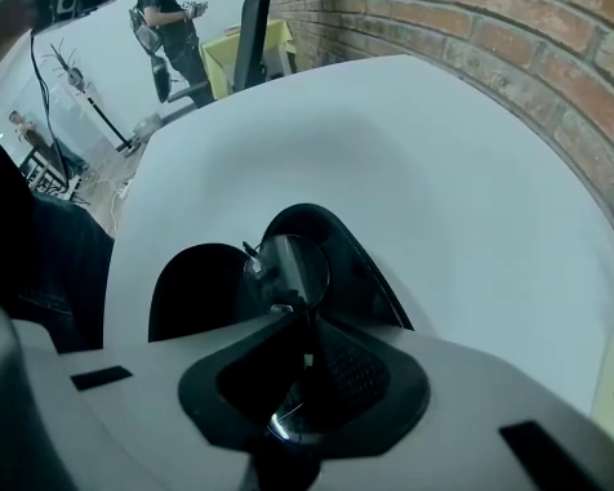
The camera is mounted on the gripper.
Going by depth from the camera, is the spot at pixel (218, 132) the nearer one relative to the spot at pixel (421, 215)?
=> No
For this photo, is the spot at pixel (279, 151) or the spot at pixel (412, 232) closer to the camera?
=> The spot at pixel (412, 232)
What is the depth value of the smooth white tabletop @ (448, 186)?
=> Approximately 15.3cm
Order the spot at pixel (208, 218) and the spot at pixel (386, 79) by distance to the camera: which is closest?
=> The spot at pixel (208, 218)
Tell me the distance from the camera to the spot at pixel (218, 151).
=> Approximately 22.4cm
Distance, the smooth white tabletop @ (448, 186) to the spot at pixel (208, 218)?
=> Approximately 23.5cm
